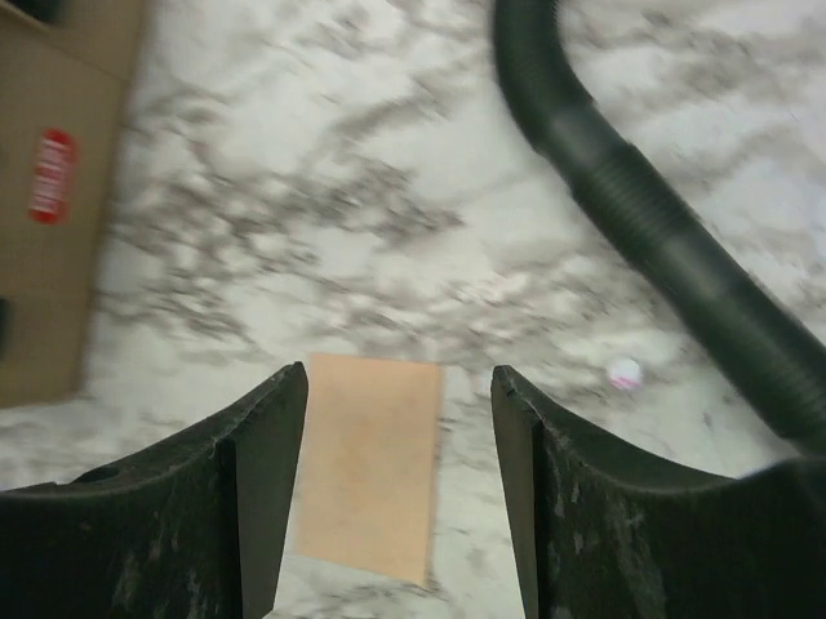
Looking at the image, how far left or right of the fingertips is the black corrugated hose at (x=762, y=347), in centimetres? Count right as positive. 17.9
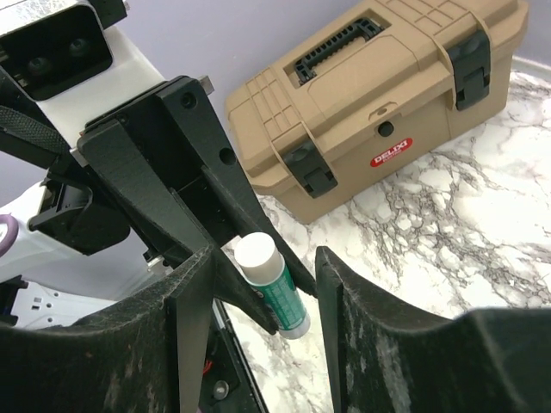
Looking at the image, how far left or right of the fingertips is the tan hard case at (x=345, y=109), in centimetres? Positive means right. 10.4
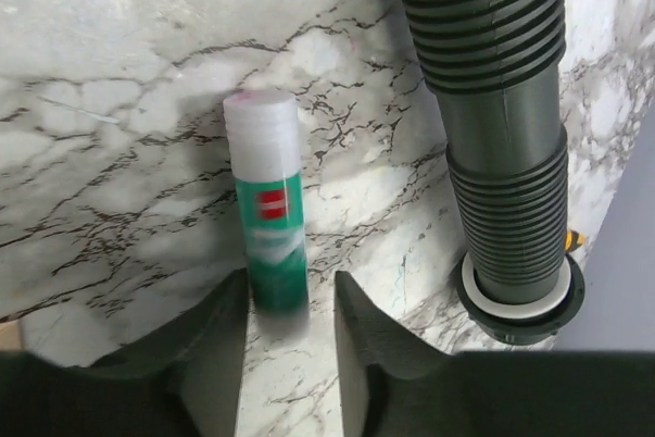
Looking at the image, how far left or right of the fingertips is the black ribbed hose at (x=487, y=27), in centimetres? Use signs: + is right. 5.8
